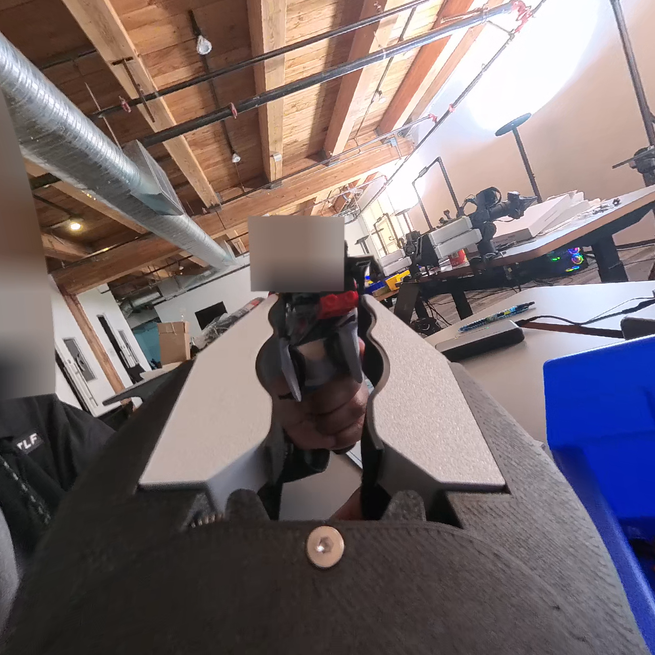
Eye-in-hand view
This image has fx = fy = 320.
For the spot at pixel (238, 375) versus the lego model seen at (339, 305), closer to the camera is the spot at pixel (238, 375).
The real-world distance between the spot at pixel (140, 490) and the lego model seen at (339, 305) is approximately 9 centimeters.
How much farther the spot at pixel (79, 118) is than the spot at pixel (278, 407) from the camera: 168 centimeters.
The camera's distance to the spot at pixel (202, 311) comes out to 434 centimeters.
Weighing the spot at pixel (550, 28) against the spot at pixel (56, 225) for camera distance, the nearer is the spot at pixel (550, 28).
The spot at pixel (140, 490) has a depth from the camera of 6 centimeters.
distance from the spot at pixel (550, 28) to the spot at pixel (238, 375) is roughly 505 centimeters
